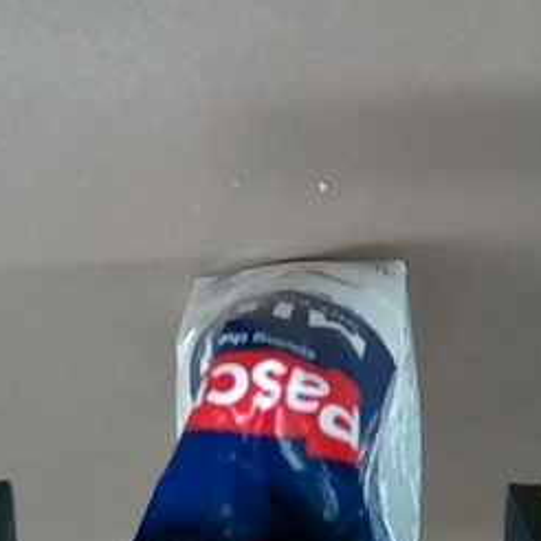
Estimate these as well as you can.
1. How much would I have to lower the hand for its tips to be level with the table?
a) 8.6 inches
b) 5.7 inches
b) 5.7 inches
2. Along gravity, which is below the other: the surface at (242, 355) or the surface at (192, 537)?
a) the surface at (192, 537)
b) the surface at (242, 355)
b) the surface at (242, 355)
